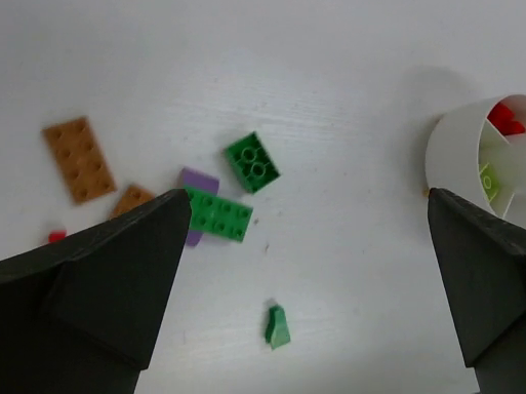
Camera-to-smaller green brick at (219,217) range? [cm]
33.2 centimetres.
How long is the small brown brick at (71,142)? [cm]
6.1 centimetres.
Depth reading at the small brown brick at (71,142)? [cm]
30.6 centimetres.
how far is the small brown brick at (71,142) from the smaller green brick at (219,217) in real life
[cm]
12.7 centimetres.
